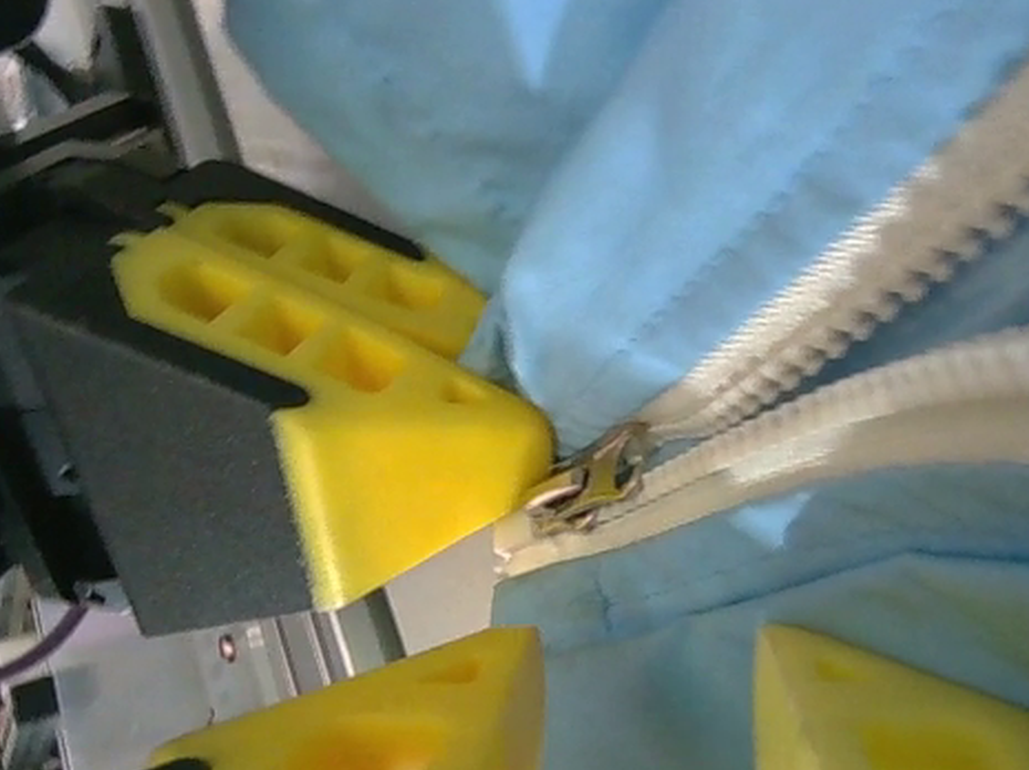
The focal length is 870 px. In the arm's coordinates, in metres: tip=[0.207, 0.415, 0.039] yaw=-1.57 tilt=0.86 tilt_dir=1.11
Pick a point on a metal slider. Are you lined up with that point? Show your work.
Metal slider: pixel (600, 474)
Spot straight below the gripper: (726, 634)
Offset right in the picture ≈ -0.026 m
Offset up in the picture ≈ 0.014 m
Picture right, in the arm's axes = (cos(yaw), sin(yaw)) = (cos(-1.57), sin(-1.57)) = (0.001, -1.000)
Picture up, in the arm's axes = (-sin(yaw), cos(yaw)) = (1.000, 0.001)
Move = offset right × picture right + offset up × picture up = -0.026 × (0.001, -1.000) + 0.014 × (1.000, 0.001) = (0.014, 0.026) m
Goal = tip + move = (0.207, 0.415) + (0.014, 0.026) = (0.221, 0.441) m
Distance to move = √(0.014² + 0.026²) = 0.030 m
Lined up (within 0.02 m)? 0.030 ≥ 0.02, so no
